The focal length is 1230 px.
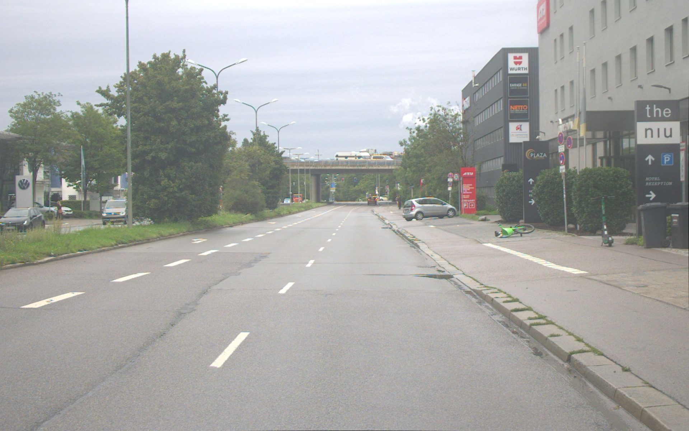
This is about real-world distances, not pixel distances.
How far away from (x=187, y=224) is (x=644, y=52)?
2196 cm

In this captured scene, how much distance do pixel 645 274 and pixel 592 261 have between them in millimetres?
4462

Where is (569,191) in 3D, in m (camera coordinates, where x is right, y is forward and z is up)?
(9.01, 48.72, 0.75)

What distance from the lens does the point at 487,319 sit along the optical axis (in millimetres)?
15813

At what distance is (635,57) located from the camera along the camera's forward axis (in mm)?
56880

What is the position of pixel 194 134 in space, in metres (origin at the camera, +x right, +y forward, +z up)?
(-6.79, 56.56, 3.49)

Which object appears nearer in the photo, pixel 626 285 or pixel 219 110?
pixel 626 285

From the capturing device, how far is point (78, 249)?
32.5 m

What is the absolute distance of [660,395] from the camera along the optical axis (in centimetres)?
897

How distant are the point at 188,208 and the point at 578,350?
46.0 meters

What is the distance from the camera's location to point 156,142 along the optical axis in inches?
2207

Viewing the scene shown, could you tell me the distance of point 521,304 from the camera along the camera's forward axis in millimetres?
16793

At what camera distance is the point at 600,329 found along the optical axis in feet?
42.8

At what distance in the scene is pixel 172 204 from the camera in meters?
56.0

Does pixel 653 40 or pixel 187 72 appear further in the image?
pixel 187 72

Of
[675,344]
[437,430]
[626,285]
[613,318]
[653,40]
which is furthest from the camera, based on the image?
[653,40]

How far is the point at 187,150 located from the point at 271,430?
49.7 m

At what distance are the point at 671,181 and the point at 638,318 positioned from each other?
1786 centimetres

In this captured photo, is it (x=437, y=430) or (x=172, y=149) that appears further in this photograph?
(x=172, y=149)

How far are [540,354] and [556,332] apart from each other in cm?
109

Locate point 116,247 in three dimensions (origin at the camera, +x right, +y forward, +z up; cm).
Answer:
(-674, 3673, -107)

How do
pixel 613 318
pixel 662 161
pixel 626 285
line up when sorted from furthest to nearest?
1. pixel 662 161
2. pixel 626 285
3. pixel 613 318

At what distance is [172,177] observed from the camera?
56.3m
